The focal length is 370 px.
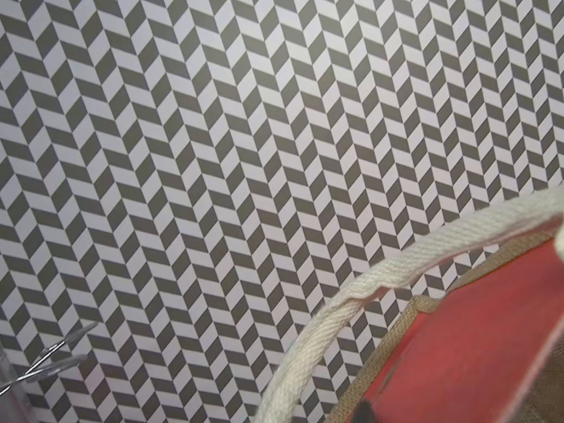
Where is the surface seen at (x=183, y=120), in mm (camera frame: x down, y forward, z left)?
(-104, 481, 113)

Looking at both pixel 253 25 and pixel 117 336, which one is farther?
pixel 117 336

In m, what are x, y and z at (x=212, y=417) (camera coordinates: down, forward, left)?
(0.259, 0.524, 0.087)

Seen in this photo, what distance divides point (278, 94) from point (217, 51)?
0.085 metres

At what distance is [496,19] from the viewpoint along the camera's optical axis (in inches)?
17.45

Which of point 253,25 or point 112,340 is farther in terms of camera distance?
point 112,340

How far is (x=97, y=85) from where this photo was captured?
0.478 metres

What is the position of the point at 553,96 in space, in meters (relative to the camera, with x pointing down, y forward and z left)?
(-0.155, 0.456, -0.388)

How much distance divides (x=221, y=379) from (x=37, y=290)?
242 mm

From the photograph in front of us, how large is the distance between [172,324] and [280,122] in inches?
11.06

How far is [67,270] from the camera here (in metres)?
0.507

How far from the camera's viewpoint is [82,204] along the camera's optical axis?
0.497 metres

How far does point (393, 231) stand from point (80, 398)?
0.448 m

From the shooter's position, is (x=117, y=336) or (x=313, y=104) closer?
(x=313, y=104)

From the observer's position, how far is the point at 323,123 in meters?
0.475

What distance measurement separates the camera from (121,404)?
526 mm

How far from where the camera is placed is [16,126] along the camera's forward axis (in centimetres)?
48.6

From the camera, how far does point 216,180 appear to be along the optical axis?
0.489 meters

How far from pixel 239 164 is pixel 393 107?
212 mm

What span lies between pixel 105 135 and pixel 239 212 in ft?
0.572

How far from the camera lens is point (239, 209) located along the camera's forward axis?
19.39 inches
